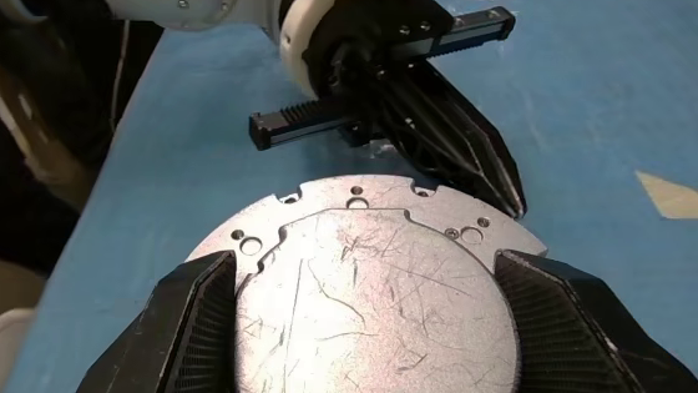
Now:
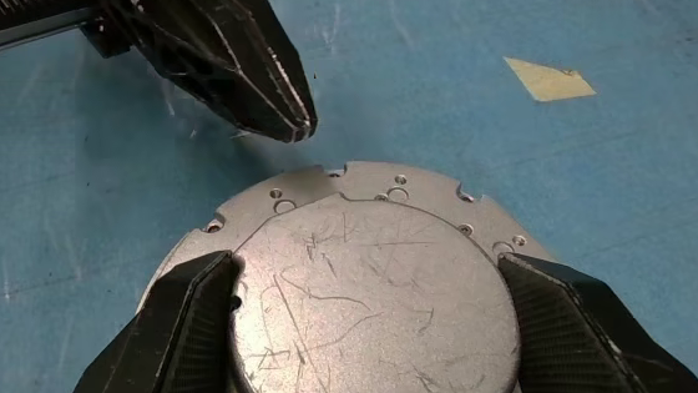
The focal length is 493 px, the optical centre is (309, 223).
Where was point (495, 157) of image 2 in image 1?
[613, 263]
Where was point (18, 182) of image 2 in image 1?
[202, 221]
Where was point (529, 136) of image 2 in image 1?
[651, 248]
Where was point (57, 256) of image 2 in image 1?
hidden
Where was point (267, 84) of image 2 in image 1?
moved
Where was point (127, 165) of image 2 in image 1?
hidden
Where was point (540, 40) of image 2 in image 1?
[676, 158]
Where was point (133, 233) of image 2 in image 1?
hidden
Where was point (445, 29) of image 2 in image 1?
[579, 137]
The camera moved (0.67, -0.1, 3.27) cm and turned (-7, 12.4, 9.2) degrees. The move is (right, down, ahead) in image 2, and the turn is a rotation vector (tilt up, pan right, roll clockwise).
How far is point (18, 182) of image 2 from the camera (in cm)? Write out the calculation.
Same point in image 1: (202, 221)
Lens distortion: small
With the camera's turn undone = (202, 221) rotated by (7, -12.4, -9.2) degrees = (78, 186)
Parallax in x = 78 − 18 = 60 px
Pixels from centre = 78 − 309 = -231 px
Depth = (focal length × move right − pixels from centre × move ahead) / parallax = (493 × 0.67 − (-231) × 3.27) / 60 = (330.31 − (-755.37)) / 60 = 1085.68 / 60 = 18.1 cm
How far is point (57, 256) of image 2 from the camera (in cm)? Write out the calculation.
Same point in image 1: hidden, so can't triangulate
Depth ≈ 15.2 cm
